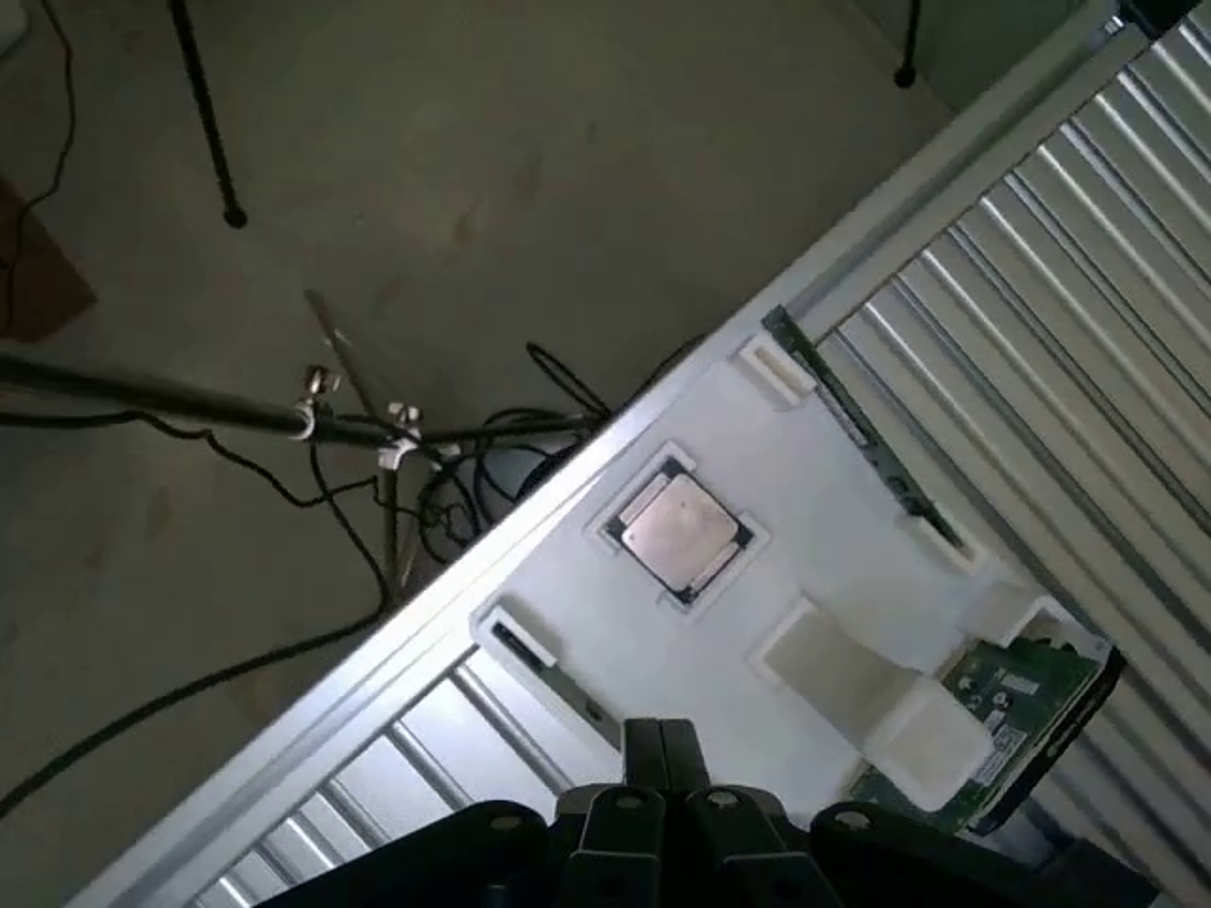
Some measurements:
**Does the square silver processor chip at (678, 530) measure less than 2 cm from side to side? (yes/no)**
No

